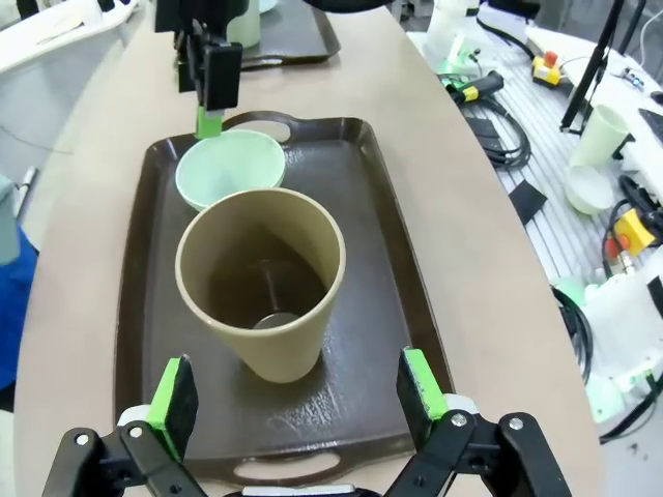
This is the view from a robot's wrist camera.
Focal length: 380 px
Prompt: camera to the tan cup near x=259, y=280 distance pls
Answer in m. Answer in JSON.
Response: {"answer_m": 0.292}

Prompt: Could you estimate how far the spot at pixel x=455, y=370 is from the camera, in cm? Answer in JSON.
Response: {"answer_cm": 32.2}

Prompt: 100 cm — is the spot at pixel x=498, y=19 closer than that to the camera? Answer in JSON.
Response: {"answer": false}

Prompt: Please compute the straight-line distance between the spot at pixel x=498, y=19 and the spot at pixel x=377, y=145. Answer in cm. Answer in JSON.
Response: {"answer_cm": 219.1}

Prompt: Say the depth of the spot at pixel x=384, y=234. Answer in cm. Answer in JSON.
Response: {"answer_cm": 39.3}

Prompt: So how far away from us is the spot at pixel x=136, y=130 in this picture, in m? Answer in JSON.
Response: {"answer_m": 0.491}

